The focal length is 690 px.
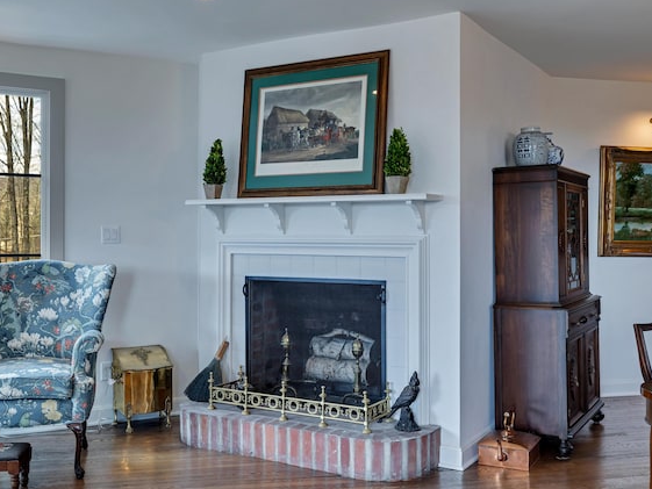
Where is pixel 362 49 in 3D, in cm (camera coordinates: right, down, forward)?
(20, -109, 388)

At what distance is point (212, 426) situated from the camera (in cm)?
391

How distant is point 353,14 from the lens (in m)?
3.62

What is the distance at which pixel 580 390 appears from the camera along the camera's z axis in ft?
13.6

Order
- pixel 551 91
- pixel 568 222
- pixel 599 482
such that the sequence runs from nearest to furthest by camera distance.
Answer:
pixel 599 482, pixel 568 222, pixel 551 91

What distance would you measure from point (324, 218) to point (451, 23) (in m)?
1.26

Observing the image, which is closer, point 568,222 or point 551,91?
point 568,222

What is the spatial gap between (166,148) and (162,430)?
1840 mm

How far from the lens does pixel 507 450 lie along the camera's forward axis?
362cm

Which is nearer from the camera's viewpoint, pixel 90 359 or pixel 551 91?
pixel 90 359

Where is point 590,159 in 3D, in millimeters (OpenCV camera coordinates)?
(2013, -645, 5291)

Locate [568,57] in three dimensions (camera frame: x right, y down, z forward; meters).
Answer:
(1.60, -1.23, 4.58)

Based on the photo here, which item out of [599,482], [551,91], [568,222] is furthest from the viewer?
[551,91]

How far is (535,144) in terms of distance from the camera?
4.02 m

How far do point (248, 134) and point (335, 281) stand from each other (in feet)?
3.46

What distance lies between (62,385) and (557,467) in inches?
101

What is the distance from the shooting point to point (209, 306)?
4447 mm

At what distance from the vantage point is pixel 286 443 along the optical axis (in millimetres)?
3665

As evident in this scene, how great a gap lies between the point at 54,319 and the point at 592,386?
3.31m

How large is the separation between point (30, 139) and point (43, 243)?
0.66 m

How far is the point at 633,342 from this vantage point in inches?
210

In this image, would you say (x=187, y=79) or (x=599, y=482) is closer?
(x=599, y=482)

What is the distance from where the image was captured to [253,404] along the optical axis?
391 centimetres
